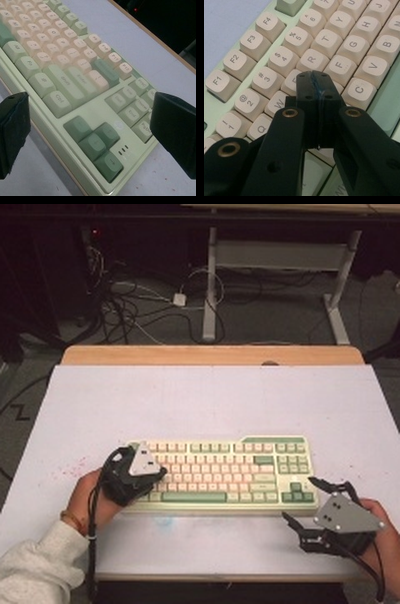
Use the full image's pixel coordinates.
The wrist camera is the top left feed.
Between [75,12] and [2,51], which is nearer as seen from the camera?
[2,51]

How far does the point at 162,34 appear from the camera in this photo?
5.649ft

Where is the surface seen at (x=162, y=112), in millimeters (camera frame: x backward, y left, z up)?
(-96, -32, -7)

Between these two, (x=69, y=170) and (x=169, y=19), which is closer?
(x=69, y=170)

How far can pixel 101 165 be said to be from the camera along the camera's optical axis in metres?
0.136

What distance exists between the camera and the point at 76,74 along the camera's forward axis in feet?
0.595

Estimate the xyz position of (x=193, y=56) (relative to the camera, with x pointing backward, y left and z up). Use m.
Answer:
(-1.569, -0.780, 0.342)

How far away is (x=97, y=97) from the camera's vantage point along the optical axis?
0.183 metres

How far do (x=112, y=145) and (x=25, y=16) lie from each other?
0.581 ft

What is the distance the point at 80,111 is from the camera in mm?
163

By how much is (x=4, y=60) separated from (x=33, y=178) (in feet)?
0.355

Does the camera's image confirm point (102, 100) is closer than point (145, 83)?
Yes

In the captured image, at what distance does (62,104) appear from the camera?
15.0 cm

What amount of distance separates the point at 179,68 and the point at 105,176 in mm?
333

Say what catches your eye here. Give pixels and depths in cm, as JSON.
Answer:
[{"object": "arrow keys", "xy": [96, 143], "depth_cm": 14.2}]

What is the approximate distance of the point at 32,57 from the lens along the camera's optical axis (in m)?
0.173

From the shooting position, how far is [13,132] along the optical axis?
7.1 centimetres

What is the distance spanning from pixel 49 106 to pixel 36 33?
0.098 meters
